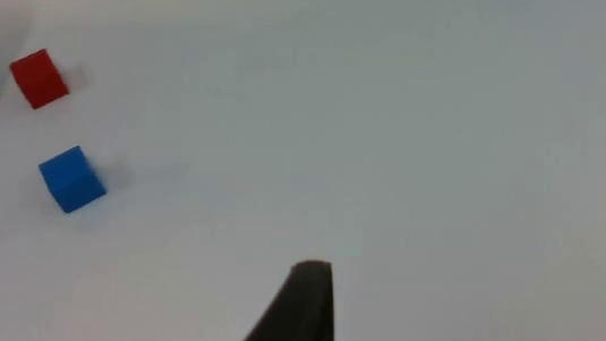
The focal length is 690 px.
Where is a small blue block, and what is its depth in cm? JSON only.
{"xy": [71, 178], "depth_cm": 45.6}
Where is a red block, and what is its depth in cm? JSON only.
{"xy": [40, 78], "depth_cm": 52.1}
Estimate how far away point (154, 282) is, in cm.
43.1
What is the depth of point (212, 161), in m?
0.49
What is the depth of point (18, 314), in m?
0.42
